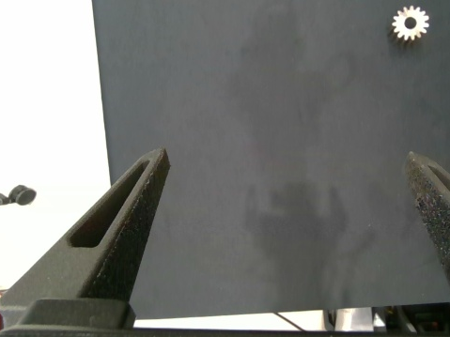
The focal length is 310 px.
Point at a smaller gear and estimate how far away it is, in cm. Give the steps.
Location: (410, 23)
Endpoints: (392, 23), (427, 23)
Size in pixels = 427 − 392 = 35 px
Real size ≈ 4.2 cm
Depth = focal length × real size ÷ size in pixels = 310 × 4.2 ÷ 35 = 37.2 cm
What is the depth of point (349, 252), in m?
0.404
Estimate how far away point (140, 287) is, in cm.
43.7
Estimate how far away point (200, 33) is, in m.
0.429
